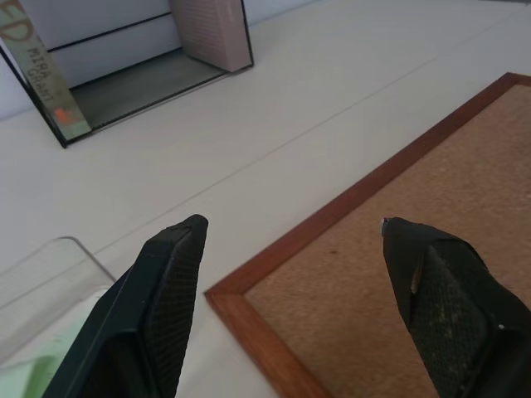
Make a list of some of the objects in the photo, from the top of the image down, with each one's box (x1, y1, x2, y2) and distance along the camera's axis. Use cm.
- book: [0, 0, 91, 140], 36.9 cm
- cork board: [207, 74, 531, 398], 19.4 cm
- book: [0, 288, 107, 398], 18.3 cm

